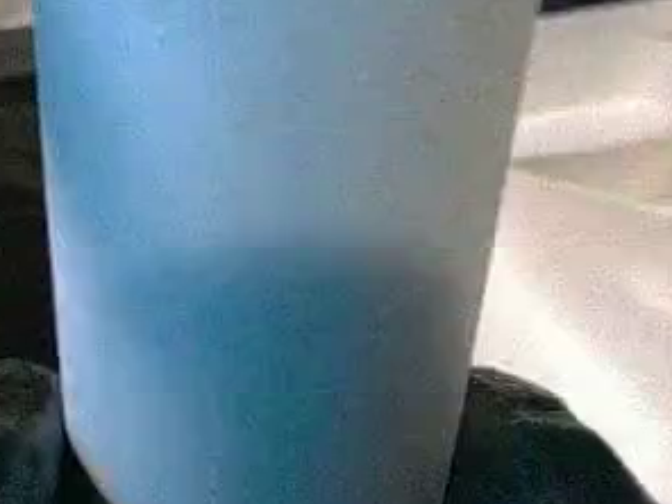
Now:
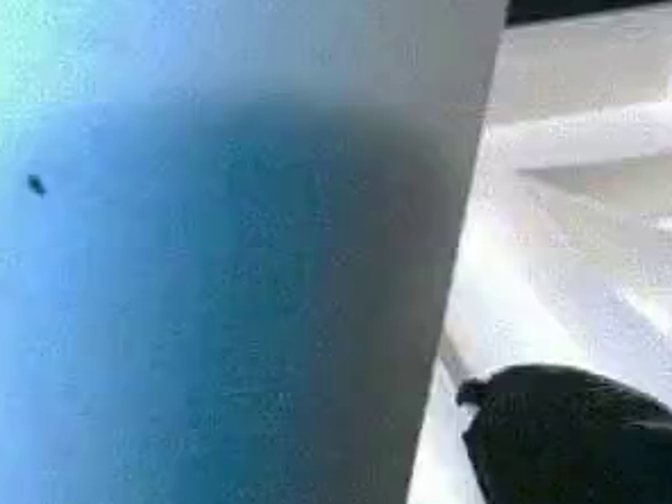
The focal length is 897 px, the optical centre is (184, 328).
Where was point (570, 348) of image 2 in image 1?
[576, 331]
